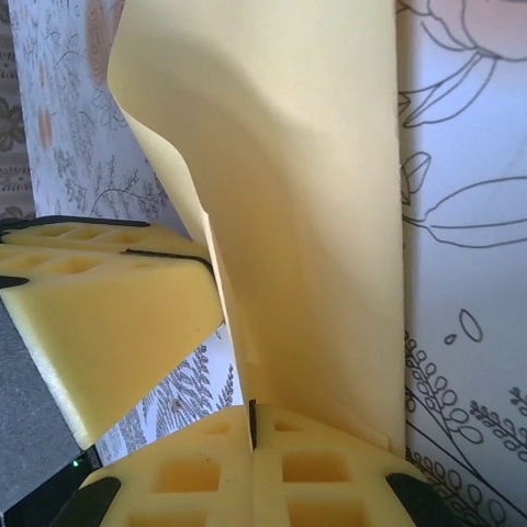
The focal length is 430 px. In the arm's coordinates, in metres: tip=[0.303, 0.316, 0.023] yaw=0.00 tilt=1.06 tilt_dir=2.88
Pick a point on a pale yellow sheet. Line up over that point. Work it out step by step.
Pale yellow sheet: pixel (259, 103)
Spot straight below the gripper: (293, 411)
Gap right in the image ≈ -0.002 m
Gap up in the image ≈ 0.067 m
Image right, in the arm's axes = (cos(yaw), sin(yaw)) = (cos(0.00), sin(0.00)) = (1.000, 0.000)
Image up, in the arm's axes = (-sin(yaw), cos(yaw)) = (0.000, 1.000)
Move = gap right × image right + gap up × image up = -0.002 × (1.000, 0.000) + 0.067 × (0.000, 1.000) = (-0.002, 0.067) m
Target = tip + move = (0.303, 0.316) + (-0.002, 0.067) = (0.301, 0.383) m
Distance to move = √((-0.002)² + 0.067²) = 0.067 m
Lined up before moving (within 0.02 m)? 0.067 ≥ 0.02, so no
